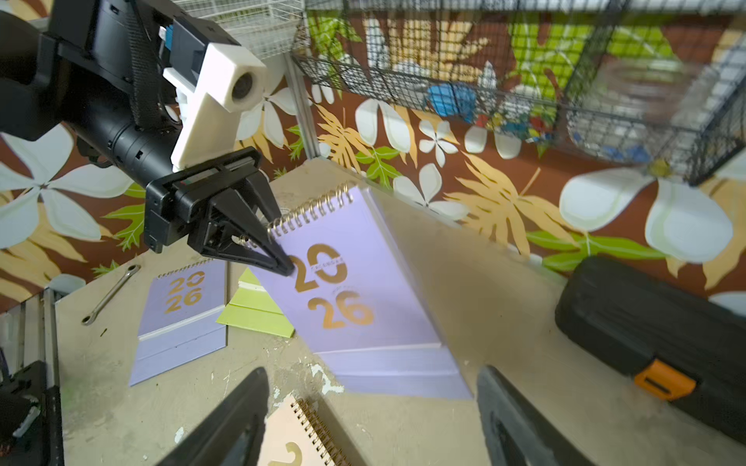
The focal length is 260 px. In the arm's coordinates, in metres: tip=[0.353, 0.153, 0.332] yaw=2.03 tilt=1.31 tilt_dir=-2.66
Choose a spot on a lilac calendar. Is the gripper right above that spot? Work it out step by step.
Lilac calendar: pixel (355, 298)
Spot straight below the gripper: below the image
Error right in the image ≈ -0.023 m
Error up in the image ≈ 0.105 m
Image right, in the arm's axes = (cos(yaw), sin(yaw)) = (cos(2.03), sin(2.03)) = (-0.443, 0.896)
Image up, in the arm's axes = (-sin(yaw), cos(yaw)) = (-0.896, -0.443)
Move = error right · image right + error up · image up = -0.023 · (-0.443, 0.896) + 0.105 · (-0.896, -0.443) = (-0.084, -0.067) m
Goal = tip + move = (0.353, 0.153) + (-0.084, -0.067) = (0.269, 0.086) m
Length of the move = √((-0.084)² + (-0.067)²) = 0.107 m
Lined up (within 0.02 m)? 0.107 ≥ 0.02, so no
